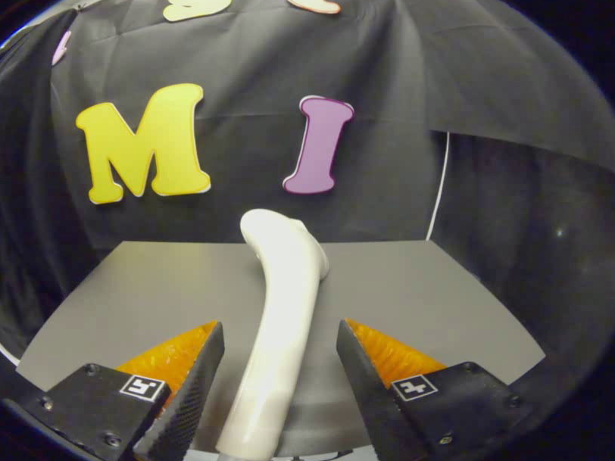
The surface at x=368, y=119 is at a depth of 0.603 m.
Looking through the camera, the surface at x=409, y=335 is about 0.186 m away.
The surface at x=157, y=159 has a depth from the camera of 0.496 m.
The Euclidean distance from the surface at x=409, y=335 to the surface at x=291, y=168 measures 0.544 m.
The camera sees the surface at x=124, y=331 at a depth of 0.157 m.
